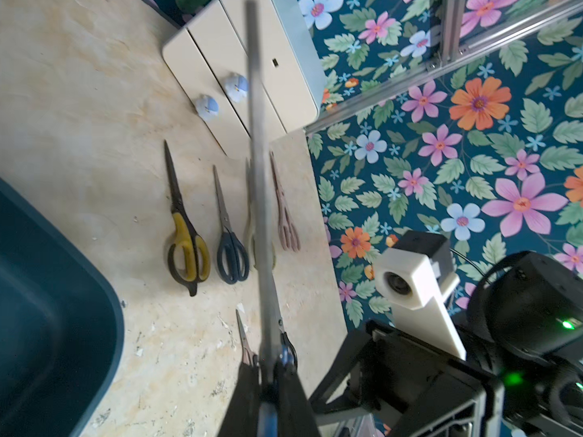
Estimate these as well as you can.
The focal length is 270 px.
What is the depth value of the surface at <555, 69>? Measure in inches. Just the number.

26

What is the depth value of the surface at <47, 330>? Measure in inches. Just the number.

7

What is the depth value of the surface at <387, 200>? Measure in inches. Just the number.

32

What is the depth value of the surface at <368, 303>? Measure in inches. Just the number.

33

What is the depth value of the surface at <463, 257>? Measure in inches. Just the number.

29

What is the depth value of the surface at <530, 56>? Measure in inches. Just the number.

26

